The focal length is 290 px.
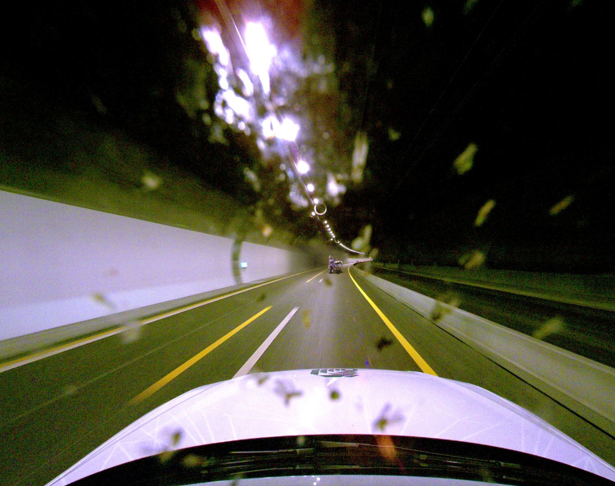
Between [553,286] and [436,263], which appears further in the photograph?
[436,263]

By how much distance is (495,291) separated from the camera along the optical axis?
12.4 metres

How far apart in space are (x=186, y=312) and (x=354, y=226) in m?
48.6

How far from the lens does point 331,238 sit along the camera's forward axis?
71149 millimetres

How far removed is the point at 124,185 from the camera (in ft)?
30.3

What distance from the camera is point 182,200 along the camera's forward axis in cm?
1232

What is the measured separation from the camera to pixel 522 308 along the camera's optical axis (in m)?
8.09

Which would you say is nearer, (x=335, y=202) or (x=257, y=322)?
(x=257, y=322)

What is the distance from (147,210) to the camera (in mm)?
10652

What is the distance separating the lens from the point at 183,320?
781cm

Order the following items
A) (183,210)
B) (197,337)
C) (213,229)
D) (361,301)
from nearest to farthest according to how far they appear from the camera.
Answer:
(197,337) < (361,301) < (183,210) < (213,229)

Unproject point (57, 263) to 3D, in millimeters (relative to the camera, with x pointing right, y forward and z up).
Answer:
(-6221, 7754, -542)

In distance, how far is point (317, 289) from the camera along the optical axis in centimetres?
1518

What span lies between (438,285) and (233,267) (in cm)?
1302

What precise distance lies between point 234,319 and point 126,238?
5.10 meters

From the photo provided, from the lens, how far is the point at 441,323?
19.8 feet

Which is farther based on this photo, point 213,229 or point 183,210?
point 213,229

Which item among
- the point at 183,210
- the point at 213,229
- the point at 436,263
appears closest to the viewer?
the point at 183,210

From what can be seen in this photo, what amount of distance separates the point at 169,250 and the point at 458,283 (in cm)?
1560

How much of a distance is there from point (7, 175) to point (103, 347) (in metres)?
4.05

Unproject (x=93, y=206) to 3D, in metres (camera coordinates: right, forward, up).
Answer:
(-5.89, 8.56, 0.96)

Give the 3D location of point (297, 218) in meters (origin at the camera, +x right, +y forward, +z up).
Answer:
(-0.93, 31.30, 2.54)

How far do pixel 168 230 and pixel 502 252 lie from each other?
58.3 feet
